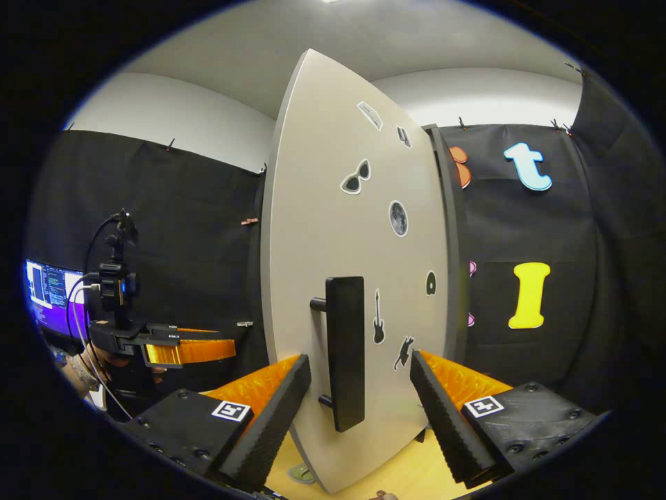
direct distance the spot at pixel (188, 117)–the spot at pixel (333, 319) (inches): 82
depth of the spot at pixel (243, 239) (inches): 48
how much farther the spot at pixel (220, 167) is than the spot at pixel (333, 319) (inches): 41
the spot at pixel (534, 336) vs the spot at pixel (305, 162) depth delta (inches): 14
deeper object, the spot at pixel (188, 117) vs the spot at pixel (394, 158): spot at pixel (188, 117)
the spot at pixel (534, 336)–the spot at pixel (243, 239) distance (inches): 59
